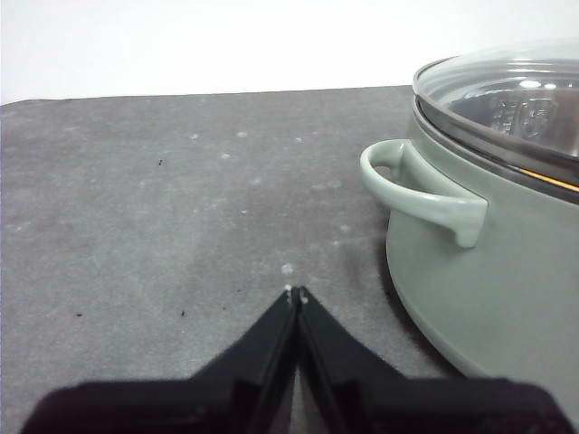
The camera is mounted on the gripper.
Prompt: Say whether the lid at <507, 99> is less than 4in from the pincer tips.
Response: No

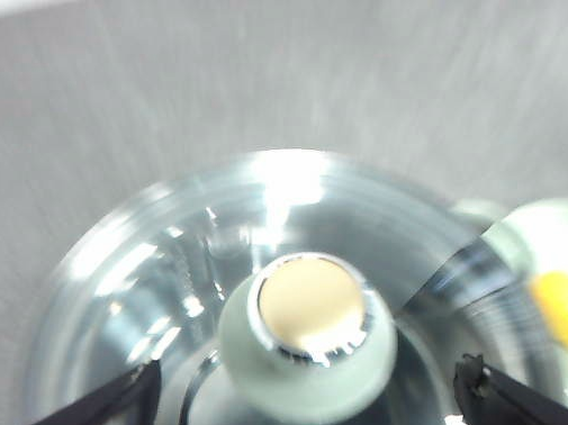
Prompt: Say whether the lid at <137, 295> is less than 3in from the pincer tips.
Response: No

